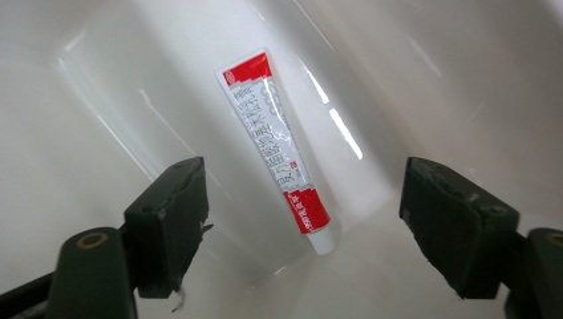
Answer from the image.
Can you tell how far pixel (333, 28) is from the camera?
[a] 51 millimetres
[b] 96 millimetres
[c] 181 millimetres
c
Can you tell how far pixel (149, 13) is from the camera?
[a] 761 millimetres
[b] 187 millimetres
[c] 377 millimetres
b
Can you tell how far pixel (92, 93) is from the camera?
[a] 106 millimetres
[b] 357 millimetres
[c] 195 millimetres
c
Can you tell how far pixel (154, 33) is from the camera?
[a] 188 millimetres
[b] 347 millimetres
a
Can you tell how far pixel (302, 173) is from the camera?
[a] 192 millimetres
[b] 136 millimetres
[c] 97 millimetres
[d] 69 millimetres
a
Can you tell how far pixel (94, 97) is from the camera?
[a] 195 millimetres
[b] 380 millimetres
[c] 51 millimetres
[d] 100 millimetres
a
